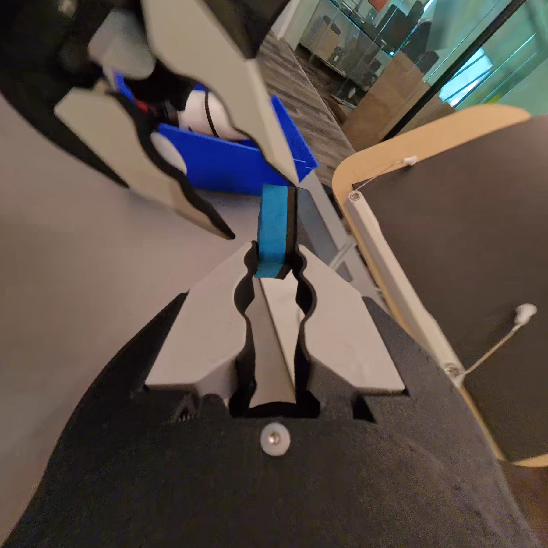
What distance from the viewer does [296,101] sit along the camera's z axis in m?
2.991

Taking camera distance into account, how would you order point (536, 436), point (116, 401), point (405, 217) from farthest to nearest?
point (405, 217) > point (536, 436) > point (116, 401)

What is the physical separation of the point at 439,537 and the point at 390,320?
5.3 centimetres

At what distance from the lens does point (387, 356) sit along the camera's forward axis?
0.072 meters

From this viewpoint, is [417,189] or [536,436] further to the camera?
[417,189]

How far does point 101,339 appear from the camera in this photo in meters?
0.239

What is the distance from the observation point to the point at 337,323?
0.082 m

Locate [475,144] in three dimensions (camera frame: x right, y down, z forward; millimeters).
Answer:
(234, -151, 282)

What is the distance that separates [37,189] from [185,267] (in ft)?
0.590

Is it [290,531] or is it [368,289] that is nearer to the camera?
[290,531]

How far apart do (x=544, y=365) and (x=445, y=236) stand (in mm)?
130

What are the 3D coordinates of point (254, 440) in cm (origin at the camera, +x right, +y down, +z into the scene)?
(-0.4, 3.4, 5.0)

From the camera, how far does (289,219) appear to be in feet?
0.452

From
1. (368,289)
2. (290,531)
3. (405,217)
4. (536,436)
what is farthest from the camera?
(368,289)

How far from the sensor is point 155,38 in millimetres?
98

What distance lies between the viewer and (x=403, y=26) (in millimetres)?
3962

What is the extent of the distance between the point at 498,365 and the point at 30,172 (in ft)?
1.671

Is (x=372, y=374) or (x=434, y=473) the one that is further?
(x=372, y=374)

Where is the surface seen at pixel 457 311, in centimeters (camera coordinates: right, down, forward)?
(16.8, 3.4, 22.4)

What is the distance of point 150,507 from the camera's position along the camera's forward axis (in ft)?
0.136

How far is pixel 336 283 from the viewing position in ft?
0.330

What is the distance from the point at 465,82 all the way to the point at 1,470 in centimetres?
590.8

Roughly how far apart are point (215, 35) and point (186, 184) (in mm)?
67
